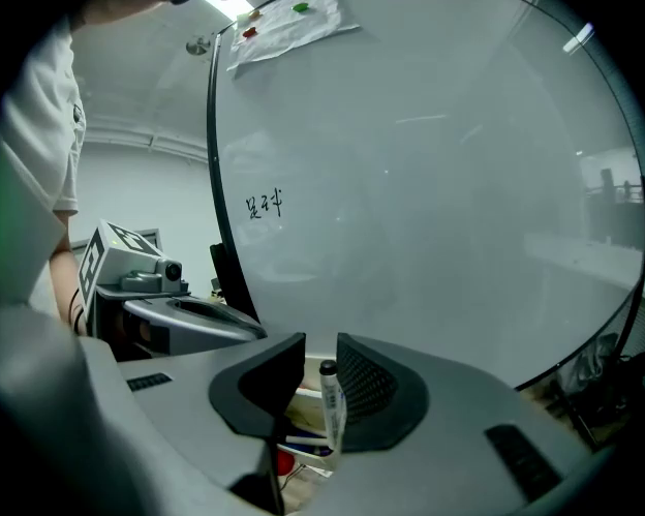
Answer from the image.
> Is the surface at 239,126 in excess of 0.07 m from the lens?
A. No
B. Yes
B
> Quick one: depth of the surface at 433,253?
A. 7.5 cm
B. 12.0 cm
B
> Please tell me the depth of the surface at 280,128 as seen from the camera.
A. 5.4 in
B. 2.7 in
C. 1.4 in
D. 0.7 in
A
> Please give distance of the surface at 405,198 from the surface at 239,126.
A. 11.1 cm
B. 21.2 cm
B
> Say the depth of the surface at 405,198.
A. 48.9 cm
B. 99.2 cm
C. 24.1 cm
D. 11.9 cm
D
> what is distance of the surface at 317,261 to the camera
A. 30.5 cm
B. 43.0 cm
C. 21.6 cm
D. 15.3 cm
D
